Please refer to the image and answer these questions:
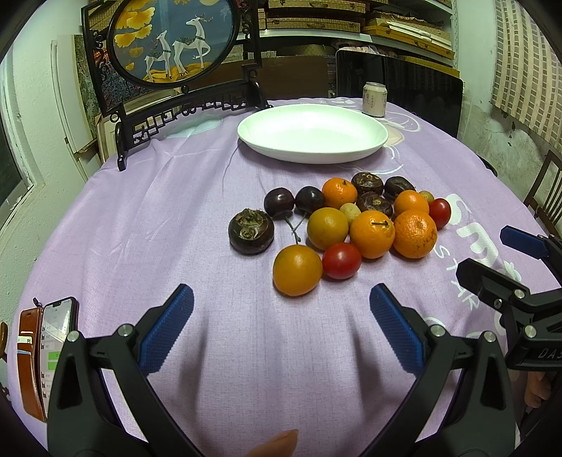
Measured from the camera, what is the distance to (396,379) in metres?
0.101

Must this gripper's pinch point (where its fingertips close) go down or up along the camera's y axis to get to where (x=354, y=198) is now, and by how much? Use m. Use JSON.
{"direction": "up", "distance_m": 0.060}

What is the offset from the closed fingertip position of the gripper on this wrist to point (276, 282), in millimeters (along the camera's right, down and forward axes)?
(-3, 7, 19)

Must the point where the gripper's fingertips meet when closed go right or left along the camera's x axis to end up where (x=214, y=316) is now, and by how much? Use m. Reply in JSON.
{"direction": "left", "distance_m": 0.050}

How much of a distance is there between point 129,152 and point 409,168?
594 millimetres

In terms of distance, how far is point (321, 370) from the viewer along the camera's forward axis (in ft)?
0.378

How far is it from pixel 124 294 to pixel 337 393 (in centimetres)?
19.7

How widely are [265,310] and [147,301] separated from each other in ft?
0.345

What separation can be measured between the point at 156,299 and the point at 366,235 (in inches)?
7.22

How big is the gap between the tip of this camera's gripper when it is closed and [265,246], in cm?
5.8

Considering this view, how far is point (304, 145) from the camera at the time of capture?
0.334m

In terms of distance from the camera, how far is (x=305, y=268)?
145mm

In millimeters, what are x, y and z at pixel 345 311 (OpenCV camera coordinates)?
(48, 66, 146)

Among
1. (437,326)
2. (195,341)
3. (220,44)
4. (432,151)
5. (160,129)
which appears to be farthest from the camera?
(160,129)

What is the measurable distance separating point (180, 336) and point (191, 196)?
0.174 metres

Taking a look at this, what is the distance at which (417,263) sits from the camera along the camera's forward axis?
169mm

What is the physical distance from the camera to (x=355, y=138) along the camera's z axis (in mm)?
354

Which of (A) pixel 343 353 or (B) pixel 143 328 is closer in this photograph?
(B) pixel 143 328

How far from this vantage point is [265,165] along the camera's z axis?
0.978 feet

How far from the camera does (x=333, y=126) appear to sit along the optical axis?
15.55 inches

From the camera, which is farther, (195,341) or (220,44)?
(220,44)

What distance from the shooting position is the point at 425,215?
0.164 meters

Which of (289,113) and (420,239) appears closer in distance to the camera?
(420,239)

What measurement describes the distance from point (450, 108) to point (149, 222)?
170.2 cm

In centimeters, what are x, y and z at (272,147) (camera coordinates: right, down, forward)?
(-1.1, -9.6, 26.3)

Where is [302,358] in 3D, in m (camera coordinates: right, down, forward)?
(0.014, 0.090, 0.123)

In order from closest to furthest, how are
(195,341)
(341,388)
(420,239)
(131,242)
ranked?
1. (341,388)
2. (195,341)
3. (420,239)
4. (131,242)
